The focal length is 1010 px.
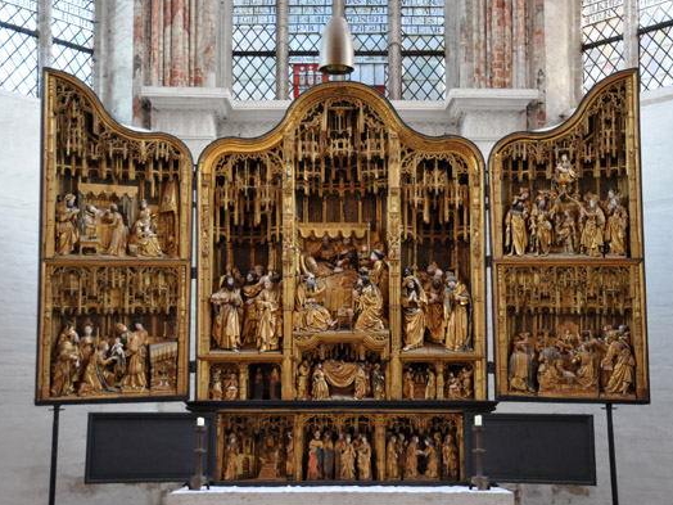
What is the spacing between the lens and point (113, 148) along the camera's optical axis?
13620mm

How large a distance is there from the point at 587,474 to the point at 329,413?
137 inches

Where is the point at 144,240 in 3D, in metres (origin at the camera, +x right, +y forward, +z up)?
(-2.59, 13.57, 0.16)

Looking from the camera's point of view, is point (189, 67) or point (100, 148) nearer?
point (100, 148)

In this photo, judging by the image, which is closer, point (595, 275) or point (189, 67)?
point (595, 275)

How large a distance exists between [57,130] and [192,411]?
4160 millimetres

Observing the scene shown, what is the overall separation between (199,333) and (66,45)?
6957 millimetres

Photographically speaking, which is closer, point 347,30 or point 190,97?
point 347,30

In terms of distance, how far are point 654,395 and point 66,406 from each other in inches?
359

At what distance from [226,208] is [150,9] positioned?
17.5 ft

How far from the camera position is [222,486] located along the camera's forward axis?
13270mm

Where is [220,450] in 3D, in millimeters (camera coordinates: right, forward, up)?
(-1575, 13637, -2679)

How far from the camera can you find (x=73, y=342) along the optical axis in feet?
43.3

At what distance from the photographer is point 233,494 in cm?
1261

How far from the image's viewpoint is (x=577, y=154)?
44.9 feet

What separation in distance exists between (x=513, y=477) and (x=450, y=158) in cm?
443

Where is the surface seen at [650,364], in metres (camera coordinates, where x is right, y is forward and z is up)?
(4.90, 15.69, -1.74)

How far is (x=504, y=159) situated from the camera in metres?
13.9

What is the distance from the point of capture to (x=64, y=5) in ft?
58.8

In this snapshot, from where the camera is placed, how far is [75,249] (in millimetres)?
13387

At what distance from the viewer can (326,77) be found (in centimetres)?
1894
